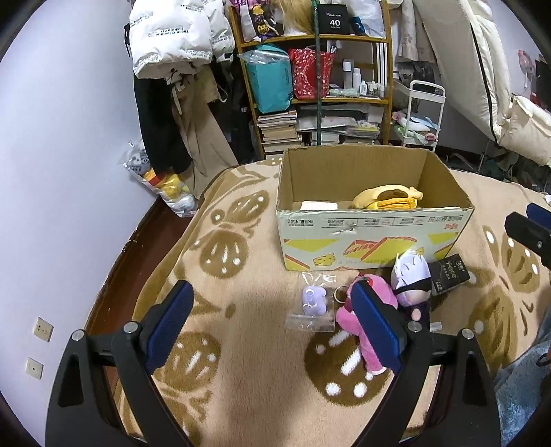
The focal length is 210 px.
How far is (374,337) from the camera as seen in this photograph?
0.249ft

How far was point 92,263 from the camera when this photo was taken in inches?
27.63

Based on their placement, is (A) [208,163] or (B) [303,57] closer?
(B) [303,57]

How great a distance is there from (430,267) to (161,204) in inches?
50.10

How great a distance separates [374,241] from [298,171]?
0.166 metres

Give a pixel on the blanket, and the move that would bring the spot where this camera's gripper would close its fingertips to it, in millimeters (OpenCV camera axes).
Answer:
(241, 395), offset (-35, 162, 52)

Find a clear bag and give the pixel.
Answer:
(313, 303)

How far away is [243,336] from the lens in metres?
0.239

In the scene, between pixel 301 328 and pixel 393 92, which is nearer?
pixel 301 328

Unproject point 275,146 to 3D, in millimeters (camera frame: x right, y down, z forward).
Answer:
(15, -402, 1051)

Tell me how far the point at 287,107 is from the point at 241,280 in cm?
86.3

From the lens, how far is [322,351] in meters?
0.209

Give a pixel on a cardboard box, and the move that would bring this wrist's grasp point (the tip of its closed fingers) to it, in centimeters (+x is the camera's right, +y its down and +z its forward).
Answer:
[372, 237], offset (11.0, -2.0, 8.6)

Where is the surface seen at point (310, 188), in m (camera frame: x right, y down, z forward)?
(0.063, -0.060, 0.348)

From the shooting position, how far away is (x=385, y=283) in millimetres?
205

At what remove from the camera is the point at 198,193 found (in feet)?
3.509

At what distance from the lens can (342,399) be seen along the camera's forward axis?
164 millimetres

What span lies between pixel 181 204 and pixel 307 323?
3.264 feet

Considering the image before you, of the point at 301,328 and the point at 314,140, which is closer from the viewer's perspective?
the point at 301,328

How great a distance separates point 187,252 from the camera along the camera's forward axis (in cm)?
35.2
